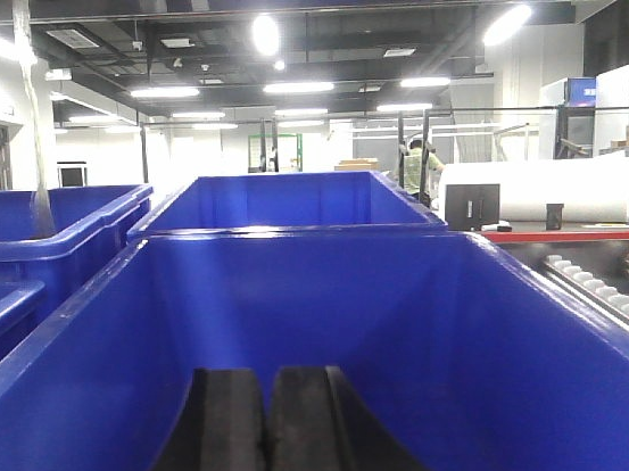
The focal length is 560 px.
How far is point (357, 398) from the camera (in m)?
0.104
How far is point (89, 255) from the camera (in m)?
0.541
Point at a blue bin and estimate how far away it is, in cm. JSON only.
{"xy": [297, 199], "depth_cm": 104.0}
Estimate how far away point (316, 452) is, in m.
0.087
